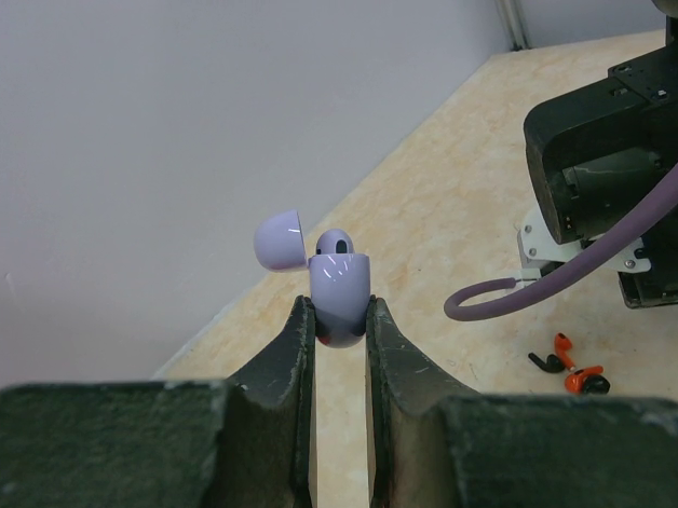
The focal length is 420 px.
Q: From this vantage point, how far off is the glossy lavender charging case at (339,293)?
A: ~13.1 centimeters.
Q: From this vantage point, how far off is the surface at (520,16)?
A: ~82.9 centimeters.
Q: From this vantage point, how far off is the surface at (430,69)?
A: ~78.7 centimeters.
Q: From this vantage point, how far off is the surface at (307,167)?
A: ~71.2 centimeters.
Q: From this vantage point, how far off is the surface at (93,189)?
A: ~55.6 centimeters.
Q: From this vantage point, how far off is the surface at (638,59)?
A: ~19.7 centimeters.
